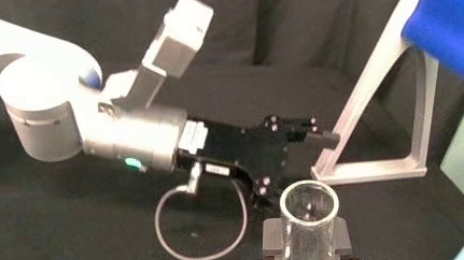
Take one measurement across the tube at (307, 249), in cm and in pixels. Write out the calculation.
True size ≈ 1.6 cm
Endpoints: (283, 249), (334, 249)
Size in pixels = 334 - 283 = 51 px
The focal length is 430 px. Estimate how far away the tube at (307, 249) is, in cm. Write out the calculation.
Depth = focal length · true size / size in pixels = 430 · 1.6 / 51 = 13.5 cm
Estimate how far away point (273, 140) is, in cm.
39.9
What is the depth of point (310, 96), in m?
0.763
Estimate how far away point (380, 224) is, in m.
0.497
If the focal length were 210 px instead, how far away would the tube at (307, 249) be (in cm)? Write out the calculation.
Depth = focal length · true size / size in pixels = 210 · 1.6 / 51 = 6.6 cm
